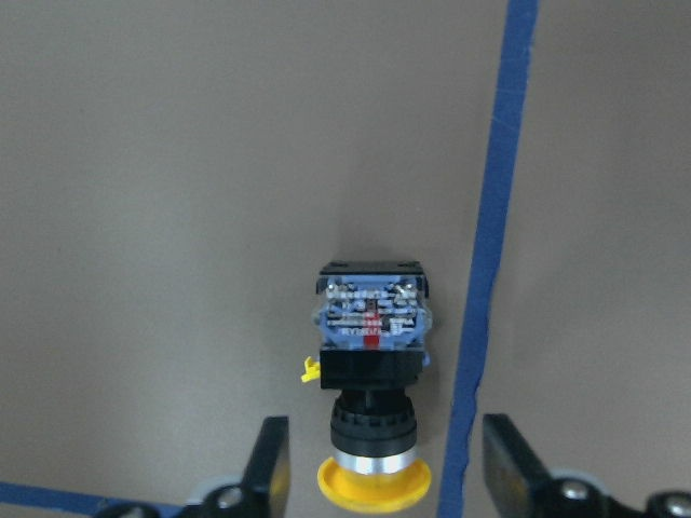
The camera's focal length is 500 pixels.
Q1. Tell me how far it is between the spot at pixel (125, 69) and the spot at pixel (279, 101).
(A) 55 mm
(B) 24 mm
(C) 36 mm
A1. (A)

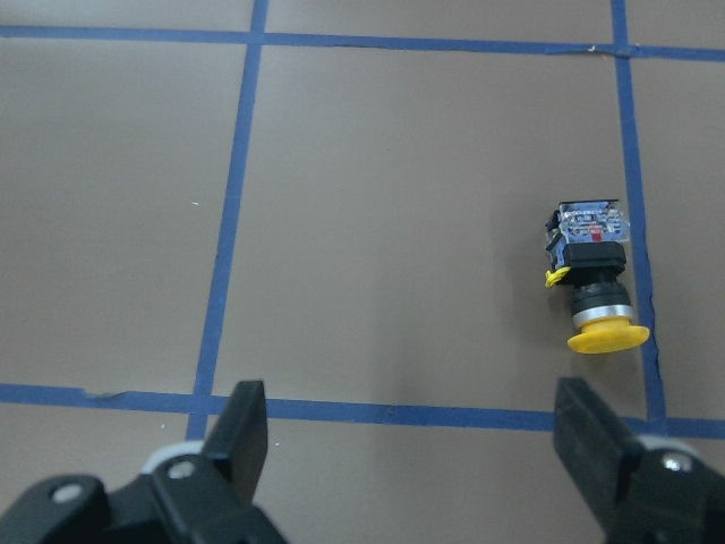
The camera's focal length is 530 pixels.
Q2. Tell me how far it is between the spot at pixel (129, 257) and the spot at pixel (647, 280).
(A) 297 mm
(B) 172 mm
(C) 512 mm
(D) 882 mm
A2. (A)

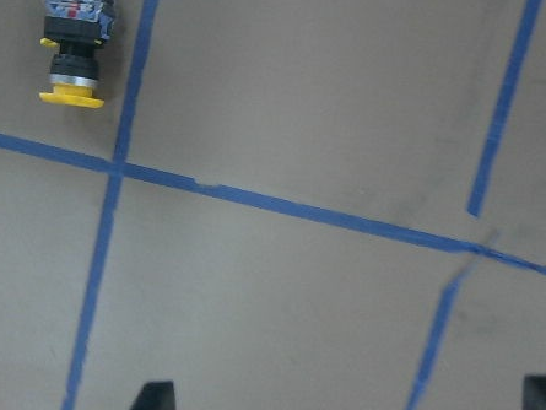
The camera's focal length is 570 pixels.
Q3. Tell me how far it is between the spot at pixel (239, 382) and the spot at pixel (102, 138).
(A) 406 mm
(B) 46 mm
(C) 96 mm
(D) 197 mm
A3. (D)

